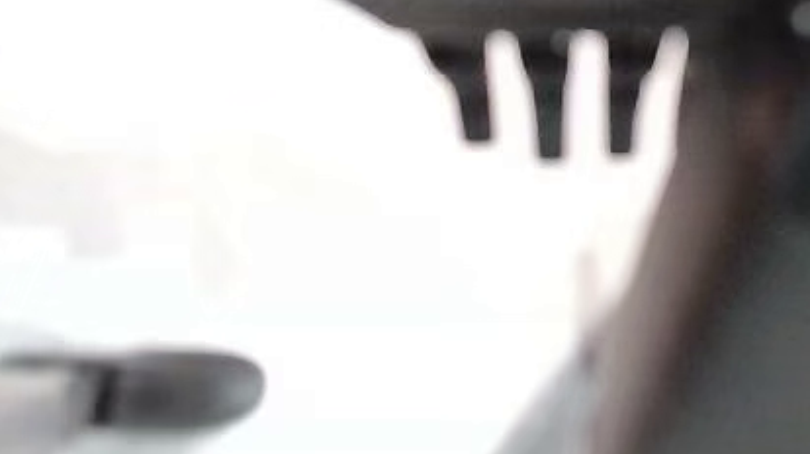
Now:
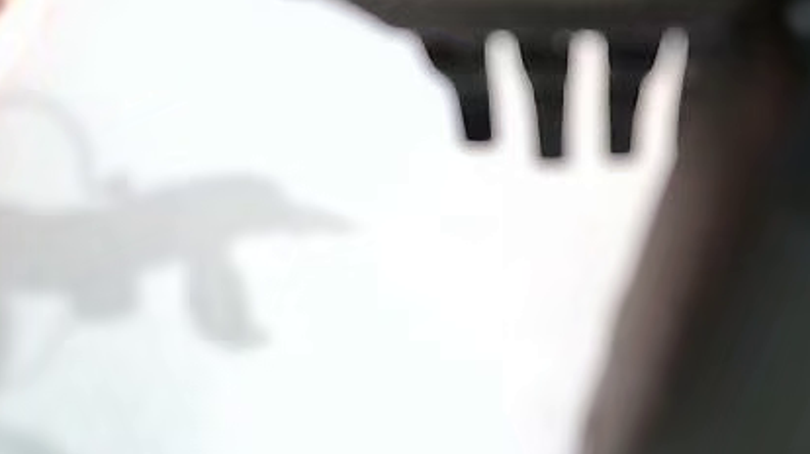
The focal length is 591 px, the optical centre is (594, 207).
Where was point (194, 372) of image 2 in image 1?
[101, 194]
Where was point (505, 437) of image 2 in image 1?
[437, 278]
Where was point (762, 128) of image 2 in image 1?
on the gripper
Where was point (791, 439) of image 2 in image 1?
on the gripper
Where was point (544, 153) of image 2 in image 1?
on the gripper
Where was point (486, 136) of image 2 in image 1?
on the gripper
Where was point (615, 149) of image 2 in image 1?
on the gripper
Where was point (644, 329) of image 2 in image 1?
on the gripper
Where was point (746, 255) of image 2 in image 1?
on the gripper
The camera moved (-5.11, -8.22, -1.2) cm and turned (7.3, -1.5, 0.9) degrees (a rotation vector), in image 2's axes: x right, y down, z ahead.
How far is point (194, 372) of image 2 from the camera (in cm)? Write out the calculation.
Same point in image 1: (101, 194)
Lens distortion: small
With the camera's turn undone = (101, 194) rotated by (-7.3, 1.5, -0.9) degrees = (124, 277)
Disparity in y = 277 − 372 = -95 px
Pixels from centre = 277 − 207 = 70 px
Depth = (focal length × move down − pixels from centre × move ahead) ÷ disparity = (591 × (-8.22) − 70 × (-1.2)) ÷ (-95) = (-4858.02 − (-84)) ÷ (-95) = -4774.02 ÷ (-95) = 50.3 cm
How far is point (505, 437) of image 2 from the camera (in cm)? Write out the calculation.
Same point in image 1: (437, 278)
Lens distortion: small
With the camera's turn undone = (437, 278) rotated by (-7.3, 1.5, -0.9) degrees = (452, 358)
Disparity in y = 358 − 437 = -79 px
Pixels from centre = 358 − 207 = 151 px
Depth = (focal length × move down − pixels from centre × move ahead) ÷ disparity = (591 × (-8.22) − 151 × (-1.2)) ÷ (-79) = (-4858.02 − (-181.2)) ÷ (-79) = -4676.82 ÷ (-79) = 59.2 cm
